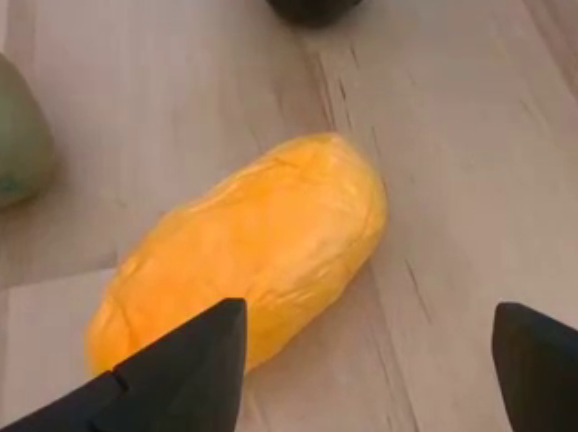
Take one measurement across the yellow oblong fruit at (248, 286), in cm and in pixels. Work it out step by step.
Real size ≈ 5.3 cm
Edge pixels: (178, 209), (294, 336)
Apparent size = √((294 − 178)² + (336 − 209)²) = 172 px
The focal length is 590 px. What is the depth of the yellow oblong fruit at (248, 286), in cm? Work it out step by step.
Depth = focal length × real size / apparent size = 590 × 5.3 / 172 = 18.2 cm
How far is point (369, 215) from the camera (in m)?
0.192
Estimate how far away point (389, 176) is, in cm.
24.1
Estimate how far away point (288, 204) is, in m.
0.181
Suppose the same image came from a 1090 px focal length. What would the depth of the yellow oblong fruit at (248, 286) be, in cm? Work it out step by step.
Depth = focal length × real size / apparent size = 1090 × 5.3 / 172 = 33.6 cm
